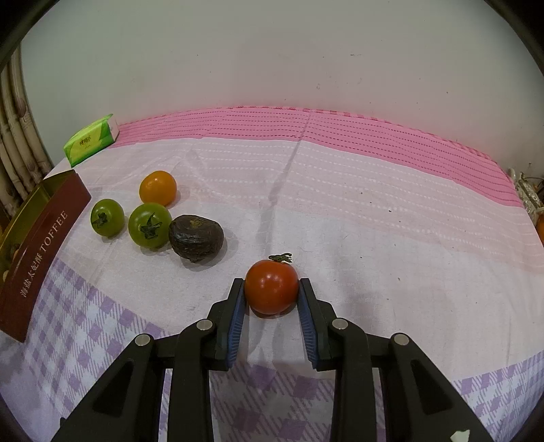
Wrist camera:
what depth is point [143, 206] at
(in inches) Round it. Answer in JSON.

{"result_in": 5}

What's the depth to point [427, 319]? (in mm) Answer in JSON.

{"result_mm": 102}

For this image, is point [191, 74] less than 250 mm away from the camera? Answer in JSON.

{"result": false}

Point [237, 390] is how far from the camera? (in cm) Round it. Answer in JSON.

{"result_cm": 9}

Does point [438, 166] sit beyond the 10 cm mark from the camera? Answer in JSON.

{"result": true}

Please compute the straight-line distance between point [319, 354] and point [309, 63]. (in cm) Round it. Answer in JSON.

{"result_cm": 40}

